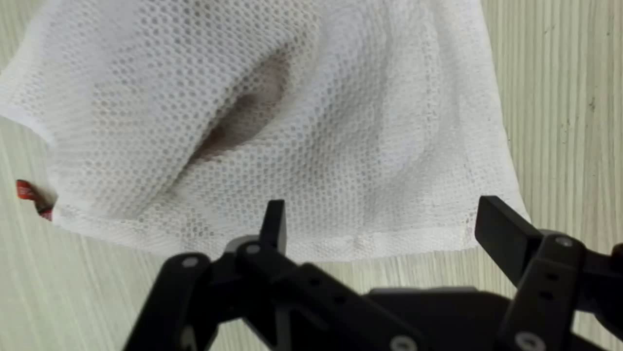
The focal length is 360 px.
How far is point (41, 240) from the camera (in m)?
0.267
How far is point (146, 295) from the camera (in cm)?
27.8
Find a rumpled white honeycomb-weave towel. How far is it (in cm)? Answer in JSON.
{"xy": [312, 141], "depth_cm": 21.4}
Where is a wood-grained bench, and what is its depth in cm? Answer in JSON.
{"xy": [560, 122], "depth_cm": 25.9}
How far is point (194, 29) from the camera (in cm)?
19.0
